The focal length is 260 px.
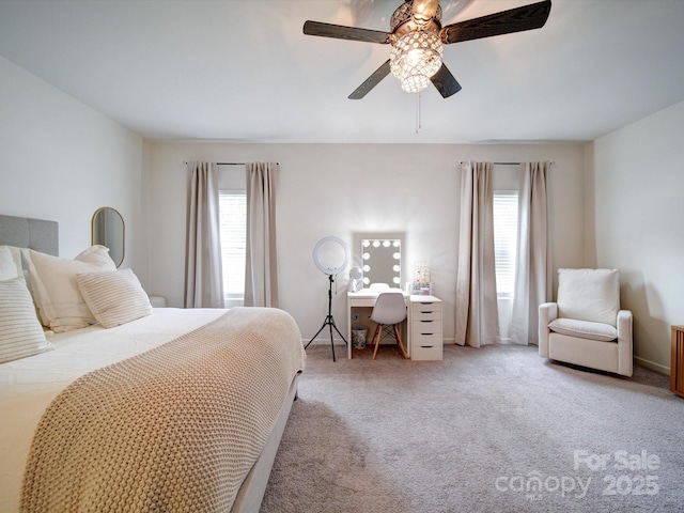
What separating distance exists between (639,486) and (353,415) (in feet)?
5.24

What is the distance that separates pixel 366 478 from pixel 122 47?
10.5 ft

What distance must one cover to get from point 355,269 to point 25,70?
3422 mm

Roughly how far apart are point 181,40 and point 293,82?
820 millimetres

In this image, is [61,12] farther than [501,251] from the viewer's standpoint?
No

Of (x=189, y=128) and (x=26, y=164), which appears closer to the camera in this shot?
(x=26, y=164)

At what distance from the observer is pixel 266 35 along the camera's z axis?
5.81 feet

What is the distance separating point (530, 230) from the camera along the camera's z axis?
11.4 feet

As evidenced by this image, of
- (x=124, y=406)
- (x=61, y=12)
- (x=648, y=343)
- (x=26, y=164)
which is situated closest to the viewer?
(x=124, y=406)

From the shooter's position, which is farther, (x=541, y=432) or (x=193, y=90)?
(x=193, y=90)

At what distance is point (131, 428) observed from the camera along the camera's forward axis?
73cm

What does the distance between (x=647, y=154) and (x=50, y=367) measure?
5.04 meters

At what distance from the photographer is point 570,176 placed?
3.54 m

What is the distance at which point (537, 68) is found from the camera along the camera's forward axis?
2.07 metres

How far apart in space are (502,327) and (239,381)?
364cm

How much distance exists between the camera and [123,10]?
1.57m

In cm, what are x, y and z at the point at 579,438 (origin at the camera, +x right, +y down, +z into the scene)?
(155, 119, 171)

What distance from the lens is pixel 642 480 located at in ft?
4.66

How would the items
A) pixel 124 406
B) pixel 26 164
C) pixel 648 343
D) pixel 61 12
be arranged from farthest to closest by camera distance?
pixel 648 343 > pixel 26 164 > pixel 61 12 > pixel 124 406

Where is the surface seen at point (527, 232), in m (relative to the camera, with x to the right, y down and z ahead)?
(2.42, -0.31, 3.43)

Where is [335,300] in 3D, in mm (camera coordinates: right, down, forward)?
(-94, 599, 3549)

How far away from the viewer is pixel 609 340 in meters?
2.53

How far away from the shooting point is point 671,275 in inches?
102
